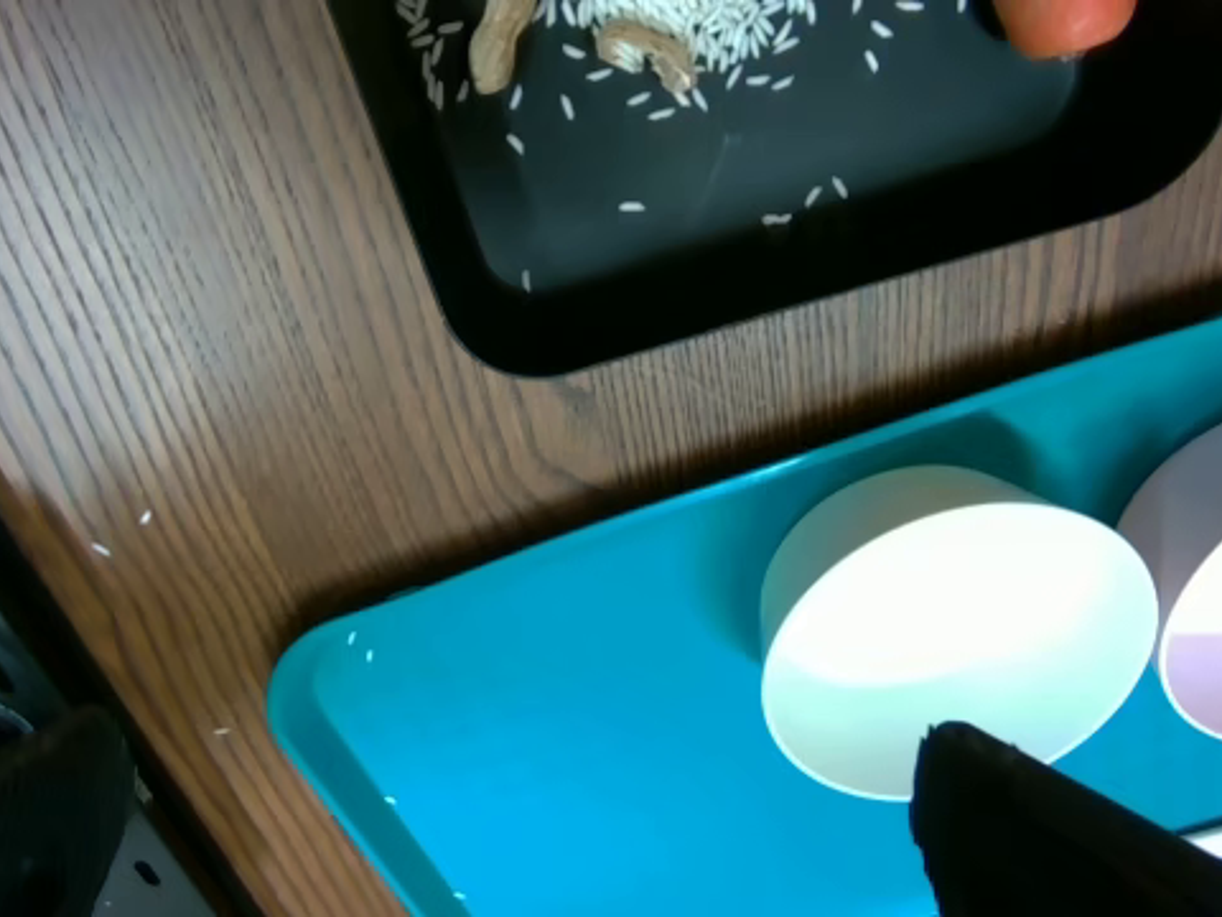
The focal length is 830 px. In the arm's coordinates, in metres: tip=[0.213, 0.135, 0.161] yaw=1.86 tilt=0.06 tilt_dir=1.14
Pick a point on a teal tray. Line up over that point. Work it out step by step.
Teal tray: at (518, 727)
Spot straight below the gripper: (499, 327)
Offset right in the picture ≈ 0.006 m
Offset up in the picture ≈ -0.175 m
Picture right, in the arm's axes = (cos(yaw), sin(yaw)) = (cos(1.86), sin(1.86)) = (-0.285, 0.958)
Picture up, in the arm's axes = (-sin(yaw), cos(yaw)) = (-0.958, -0.285)
Move = offset right × picture right + offset up × picture up = 0.006 × (-0.285, 0.958) + (-0.175) × (-0.958, -0.285) = (0.166, 0.056) m
Target = tip + move = (0.213, 0.135) + (0.166, 0.056) = (0.379, 0.191) m
Distance to move = √(0.166² + 0.056²) = 0.175 m
Already lined up (within 0.02 m)? 0.175 ≥ 0.02, so no
